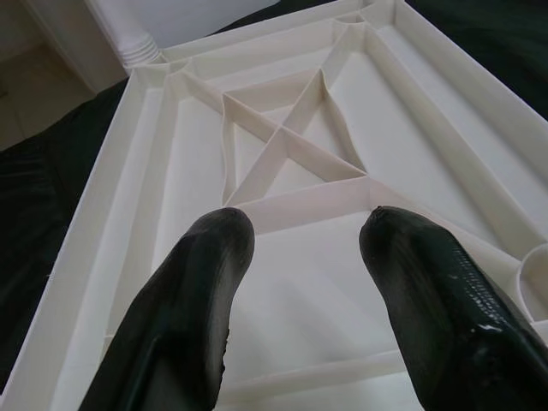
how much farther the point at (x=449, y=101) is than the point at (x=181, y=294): 175 mm
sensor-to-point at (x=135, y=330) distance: 59 mm
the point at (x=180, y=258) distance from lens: 70 mm
